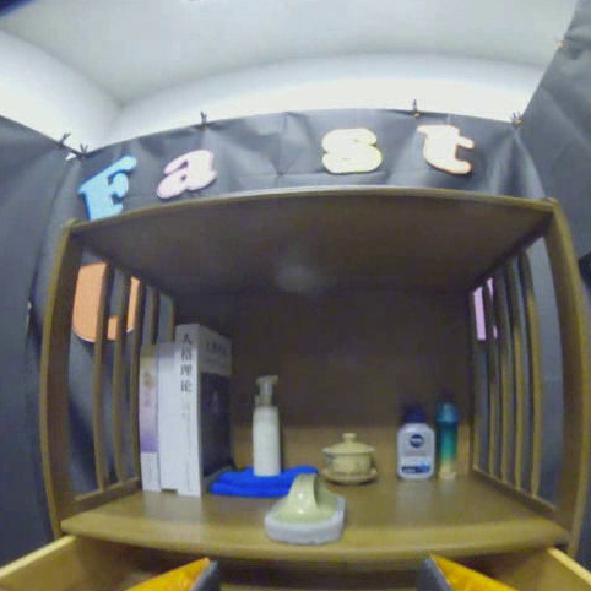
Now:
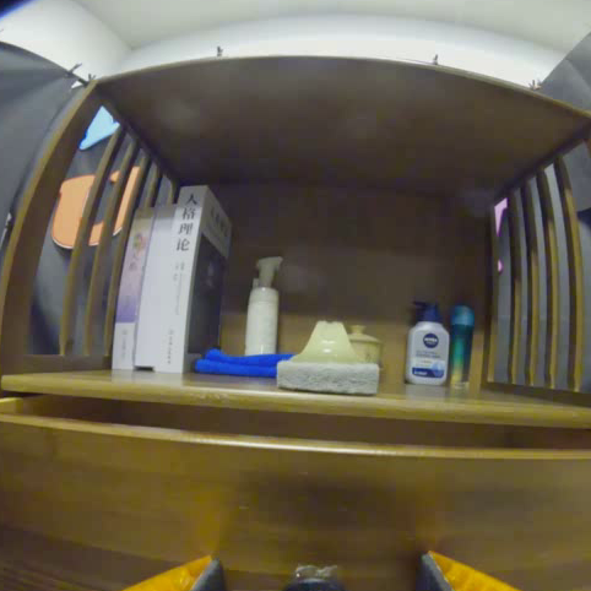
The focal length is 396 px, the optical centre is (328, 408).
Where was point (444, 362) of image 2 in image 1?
[430, 458]
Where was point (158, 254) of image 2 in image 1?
[166, 394]
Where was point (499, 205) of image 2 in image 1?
[477, 292]
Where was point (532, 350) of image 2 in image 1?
[503, 447]
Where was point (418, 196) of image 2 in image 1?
[399, 293]
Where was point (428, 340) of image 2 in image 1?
[414, 440]
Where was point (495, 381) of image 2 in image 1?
[478, 471]
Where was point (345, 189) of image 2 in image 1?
[329, 294]
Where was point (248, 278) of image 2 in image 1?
[251, 395]
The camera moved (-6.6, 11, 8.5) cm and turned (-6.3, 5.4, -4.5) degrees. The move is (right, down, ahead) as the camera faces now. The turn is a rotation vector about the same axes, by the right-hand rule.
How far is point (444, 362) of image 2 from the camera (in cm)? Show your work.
Match in image 1: (430, 458)
Lens distortion: too large to triangulate
Depth ≈ 56.3 cm
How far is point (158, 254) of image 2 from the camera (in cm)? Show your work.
Match in image 1: (166, 394)
Lens distortion: too large to triangulate
Depth ≈ 40.7 cm
